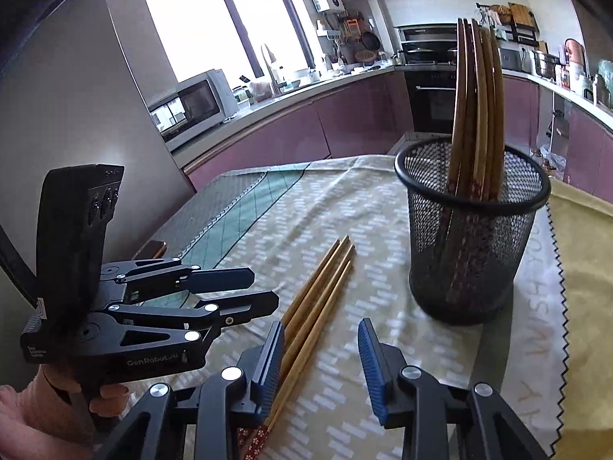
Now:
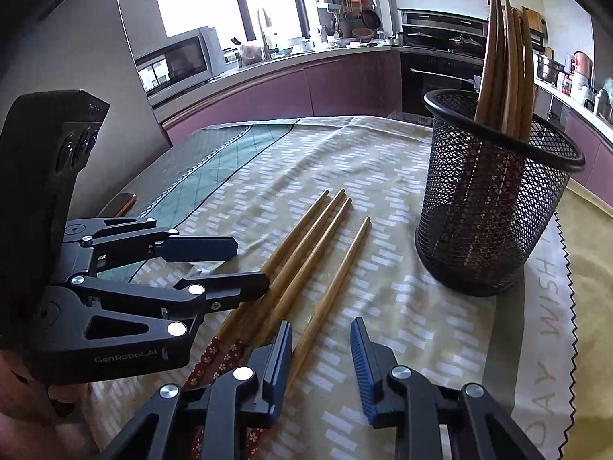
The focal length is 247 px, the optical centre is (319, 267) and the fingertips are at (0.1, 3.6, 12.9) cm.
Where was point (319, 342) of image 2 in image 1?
[325, 371]
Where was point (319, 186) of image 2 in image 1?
[327, 234]
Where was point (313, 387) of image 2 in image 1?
[320, 407]
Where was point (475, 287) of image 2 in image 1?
[461, 317]
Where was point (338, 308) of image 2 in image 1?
[341, 343]
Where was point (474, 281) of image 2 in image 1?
[460, 311]
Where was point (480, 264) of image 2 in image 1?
[461, 298]
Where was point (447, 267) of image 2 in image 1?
[434, 302]
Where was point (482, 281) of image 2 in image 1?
[467, 312]
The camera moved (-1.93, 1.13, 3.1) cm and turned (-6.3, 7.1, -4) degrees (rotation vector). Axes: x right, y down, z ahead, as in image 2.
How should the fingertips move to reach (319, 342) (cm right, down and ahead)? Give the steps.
Match in image 1: (325, 371)
Lens distortion: small
Corrected for the turn = (325, 371) rotated by (6.3, -7.1, 4) degrees = (289, 340)
Parallax in x = 289 − 319 = -30 px
Pixels from centre = 289 − 319 = -30 px
Depth = (focal length × move right − pixels from centre × move ahead) ÷ parallax = (247 × (-1.93) − (-30) × 3.1) ÷ (-30) = (-476.71 − (-93)) ÷ (-30) = -383.71 ÷ (-30) = 12.8 cm
Right of the camera ≈ 0.0 cm
Down from the camera ≈ 4.1 cm
From the fingertips = (right, down, depth) − fingertips = (0.0, 4.1, 12.8) − (0.1, 3.6, 12.9) = (-0.1, 0.5, -0.1) cm
Between the fingers? yes
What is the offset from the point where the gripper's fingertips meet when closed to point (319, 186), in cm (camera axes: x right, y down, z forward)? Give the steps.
Match in image 1: (327, 234)
Lens distortion: small
Corrected for the turn = (327, 234) rotated by (6.3, -7.1, 4) degrees = (299, 205)
Parallax in x = 299 − 319 = -20 px
Pixels from centre = 299 − 319 = -20 px
Depth = (focal length × move right − pixels from centre × move ahead) ÷ parallax = (247 × (-1.93) − (-20) × 3.1) ÷ (-20) = (-476.71 − (-62)) ÷ (-20) = -414.71 ÷ (-20) = 20.7 cm
Right of the camera ≈ 0.0 cm
Down from the camera ≈ -7.1 cm
From the fingertips = (right, down, depth) − fingertips = (0.0, -7.1, 20.7) − (0.1, 3.6, 12.9) = (-0.1, -10.7, 7.8) cm
Between the fingers? no
